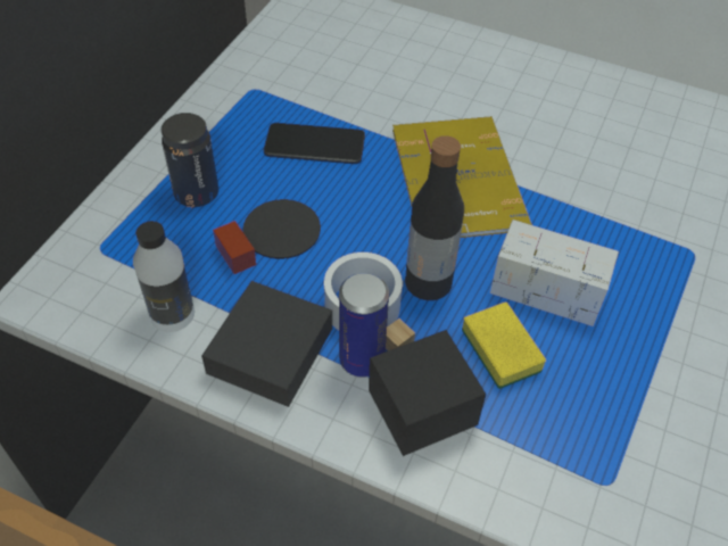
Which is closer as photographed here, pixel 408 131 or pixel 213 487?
pixel 408 131

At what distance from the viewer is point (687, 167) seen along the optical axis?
1.189 m

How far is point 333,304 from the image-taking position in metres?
0.968

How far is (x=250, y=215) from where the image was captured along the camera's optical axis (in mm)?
1108

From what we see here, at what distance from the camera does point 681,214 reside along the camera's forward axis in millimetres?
1132

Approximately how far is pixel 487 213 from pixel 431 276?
16.7cm

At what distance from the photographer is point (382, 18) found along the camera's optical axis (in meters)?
1.399

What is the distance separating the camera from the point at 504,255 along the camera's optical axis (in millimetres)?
982

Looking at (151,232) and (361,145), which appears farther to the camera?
(361,145)

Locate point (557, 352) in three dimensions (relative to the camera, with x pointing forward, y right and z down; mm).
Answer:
(987, 230, 94)

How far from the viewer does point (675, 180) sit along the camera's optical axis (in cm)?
117.3

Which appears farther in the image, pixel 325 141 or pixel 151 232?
pixel 325 141

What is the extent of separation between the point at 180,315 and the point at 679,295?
0.615 m

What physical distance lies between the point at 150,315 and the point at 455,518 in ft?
1.379

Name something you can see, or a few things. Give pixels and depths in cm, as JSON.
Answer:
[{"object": "box", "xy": [269, 342], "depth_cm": 93.9}, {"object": "can", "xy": [362, 322], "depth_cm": 86.9}, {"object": "bottle", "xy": [163, 279], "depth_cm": 92.0}]

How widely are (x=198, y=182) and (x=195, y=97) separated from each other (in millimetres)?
242

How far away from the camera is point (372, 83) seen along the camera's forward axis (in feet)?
4.241

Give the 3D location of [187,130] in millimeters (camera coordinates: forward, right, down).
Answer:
(1037, -220, -178)
